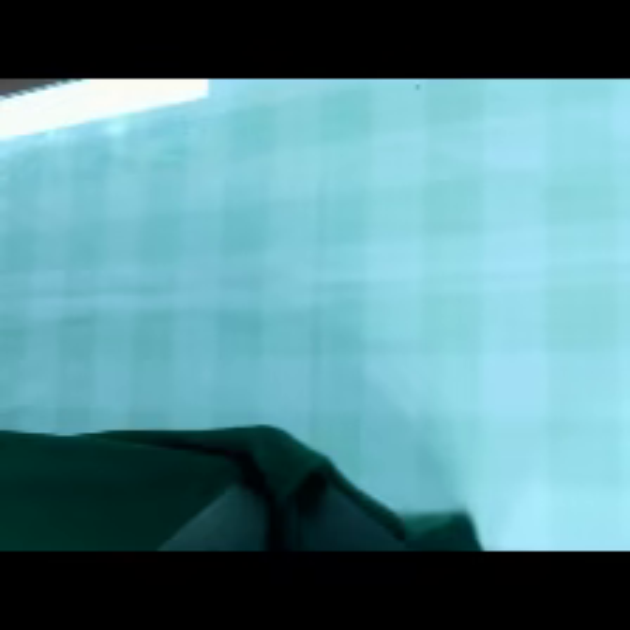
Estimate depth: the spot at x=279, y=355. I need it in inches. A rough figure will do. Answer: It's 19 in away.
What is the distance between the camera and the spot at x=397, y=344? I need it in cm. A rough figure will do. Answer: It's 44 cm away.
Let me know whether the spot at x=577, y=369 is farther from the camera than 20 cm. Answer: yes
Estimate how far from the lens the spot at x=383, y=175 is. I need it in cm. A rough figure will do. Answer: Looks like 47 cm.
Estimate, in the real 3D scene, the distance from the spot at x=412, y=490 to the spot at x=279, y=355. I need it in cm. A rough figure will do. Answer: Around 14 cm.
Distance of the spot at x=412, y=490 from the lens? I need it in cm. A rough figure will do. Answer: It's 42 cm away.
